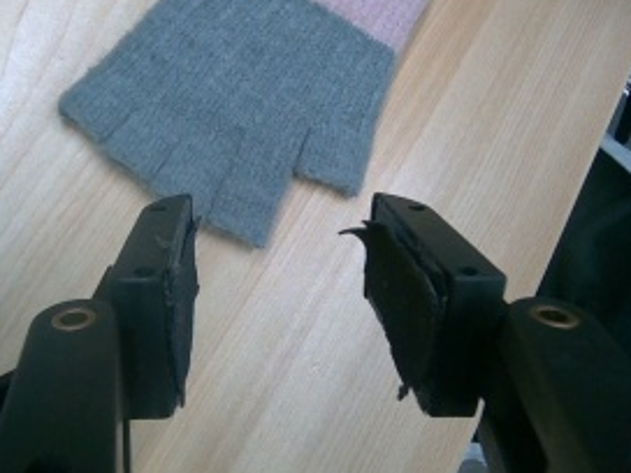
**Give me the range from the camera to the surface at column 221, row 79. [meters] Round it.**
0.20 m

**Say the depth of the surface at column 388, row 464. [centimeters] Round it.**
20 cm

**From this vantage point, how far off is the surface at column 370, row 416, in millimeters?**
201 mm

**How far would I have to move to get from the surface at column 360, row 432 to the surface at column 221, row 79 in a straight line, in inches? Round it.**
6 in

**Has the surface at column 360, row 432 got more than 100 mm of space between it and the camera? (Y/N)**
Y

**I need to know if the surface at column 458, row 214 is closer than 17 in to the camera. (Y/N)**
Y

